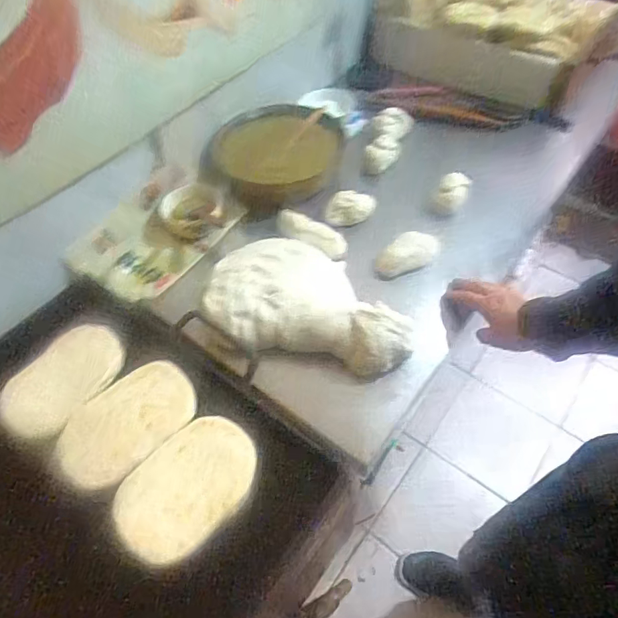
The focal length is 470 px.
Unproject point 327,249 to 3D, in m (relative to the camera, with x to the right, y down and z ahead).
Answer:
(0.033, -0.104, 0.812)

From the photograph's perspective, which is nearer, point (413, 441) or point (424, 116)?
point (424, 116)

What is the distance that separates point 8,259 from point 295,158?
0.58 metres

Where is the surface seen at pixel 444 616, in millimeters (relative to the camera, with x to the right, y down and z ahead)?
(352, 797, 1207)

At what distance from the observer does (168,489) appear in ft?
1.69

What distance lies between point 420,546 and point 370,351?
3.039 ft

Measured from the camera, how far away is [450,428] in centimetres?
150.7

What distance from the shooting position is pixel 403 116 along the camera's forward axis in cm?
103.3

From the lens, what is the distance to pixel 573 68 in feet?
3.46

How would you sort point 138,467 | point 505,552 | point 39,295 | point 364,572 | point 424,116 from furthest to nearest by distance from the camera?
point 364,572 → point 424,116 → point 39,295 → point 505,552 → point 138,467

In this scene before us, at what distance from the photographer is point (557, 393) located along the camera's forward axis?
4.983ft

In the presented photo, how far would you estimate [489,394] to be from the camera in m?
1.54

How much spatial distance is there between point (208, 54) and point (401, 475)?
1.24 m

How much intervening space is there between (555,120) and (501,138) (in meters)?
0.16

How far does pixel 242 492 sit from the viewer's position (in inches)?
19.75

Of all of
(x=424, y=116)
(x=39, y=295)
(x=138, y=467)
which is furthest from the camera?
(x=424, y=116)

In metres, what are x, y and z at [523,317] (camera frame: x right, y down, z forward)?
(0.300, 0.011, 0.652)

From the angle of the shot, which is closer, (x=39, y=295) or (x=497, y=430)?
(x=39, y=295)

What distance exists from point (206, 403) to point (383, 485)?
91.1cm

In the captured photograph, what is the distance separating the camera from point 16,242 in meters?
0.74

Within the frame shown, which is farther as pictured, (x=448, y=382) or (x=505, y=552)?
(x=448, y=382)

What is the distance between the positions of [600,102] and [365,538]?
4.164 ft

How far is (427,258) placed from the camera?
0.80 m
